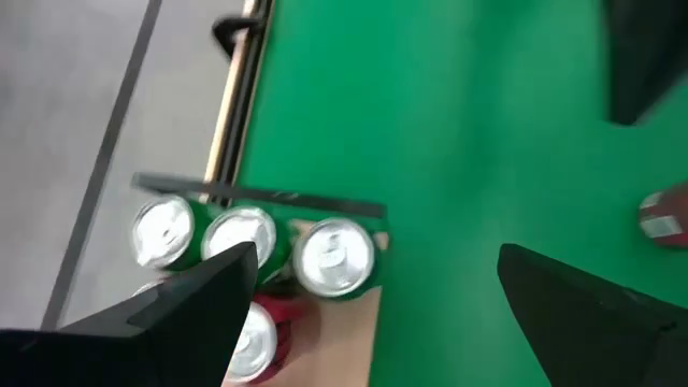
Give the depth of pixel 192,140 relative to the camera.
147.7cm, roughly.
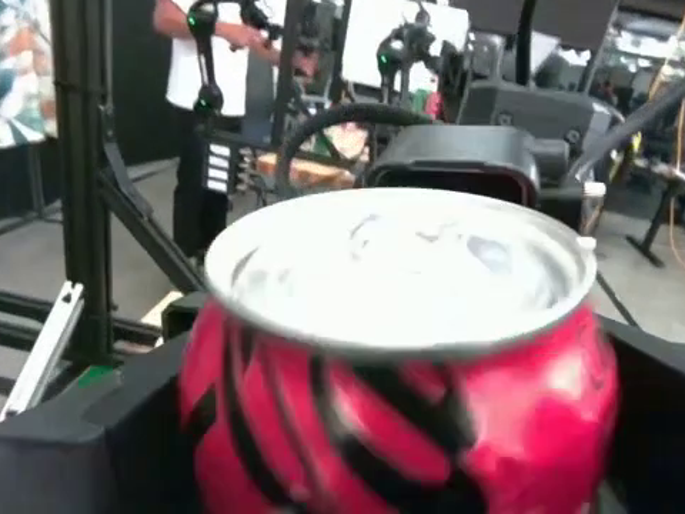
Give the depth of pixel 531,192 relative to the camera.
12.4cm, roughly.
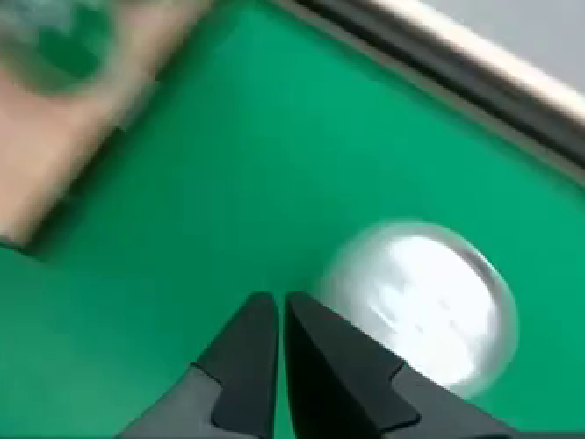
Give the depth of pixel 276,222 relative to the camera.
32.7cm, roughly.
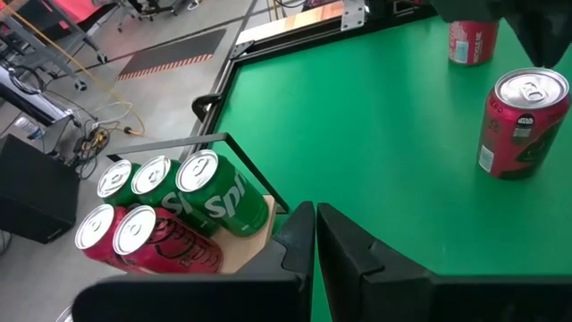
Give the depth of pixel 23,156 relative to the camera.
205.7cm, roughly.
